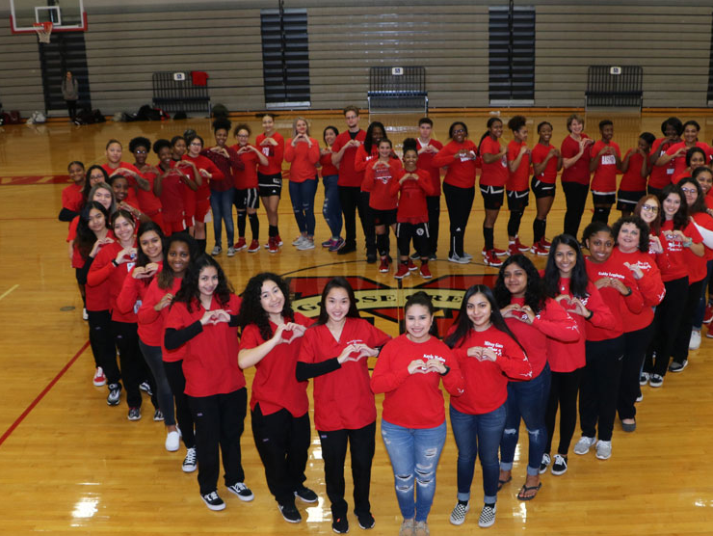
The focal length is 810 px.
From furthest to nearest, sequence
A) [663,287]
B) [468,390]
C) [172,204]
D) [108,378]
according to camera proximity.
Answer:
[172,204], [108,378], [663,287], [468,390]

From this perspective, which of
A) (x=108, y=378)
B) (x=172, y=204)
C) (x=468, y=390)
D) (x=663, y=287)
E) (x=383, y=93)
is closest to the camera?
(x=468, y=390)

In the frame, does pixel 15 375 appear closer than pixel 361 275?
Yes

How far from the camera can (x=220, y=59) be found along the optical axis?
24.0m

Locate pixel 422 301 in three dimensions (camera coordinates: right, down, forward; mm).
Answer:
(366, 184, 4483)

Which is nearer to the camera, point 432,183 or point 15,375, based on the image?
point 15,375

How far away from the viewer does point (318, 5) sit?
23.4 m

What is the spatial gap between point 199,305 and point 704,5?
873 inches

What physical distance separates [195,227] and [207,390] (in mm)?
5282

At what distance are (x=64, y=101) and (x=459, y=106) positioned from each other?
465 inches

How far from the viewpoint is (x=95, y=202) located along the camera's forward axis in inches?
257

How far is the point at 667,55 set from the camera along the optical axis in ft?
76.0

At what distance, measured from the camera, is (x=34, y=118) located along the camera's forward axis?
24473 mm

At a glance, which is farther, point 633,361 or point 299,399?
point 633,361

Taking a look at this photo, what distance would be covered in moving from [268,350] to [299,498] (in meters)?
1.33

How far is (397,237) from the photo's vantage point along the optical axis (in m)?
9.68

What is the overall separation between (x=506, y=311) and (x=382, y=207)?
485cm

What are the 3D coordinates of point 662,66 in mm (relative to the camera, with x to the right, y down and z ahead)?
(8850, -5838, 23283)

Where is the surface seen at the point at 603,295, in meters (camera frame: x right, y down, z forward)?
(1.68, 0.19, 5.46)

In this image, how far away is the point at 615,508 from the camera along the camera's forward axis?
5.19 metres

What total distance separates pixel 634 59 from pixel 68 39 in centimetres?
1655

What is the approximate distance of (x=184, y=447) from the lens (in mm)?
6232

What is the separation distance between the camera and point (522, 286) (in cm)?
491
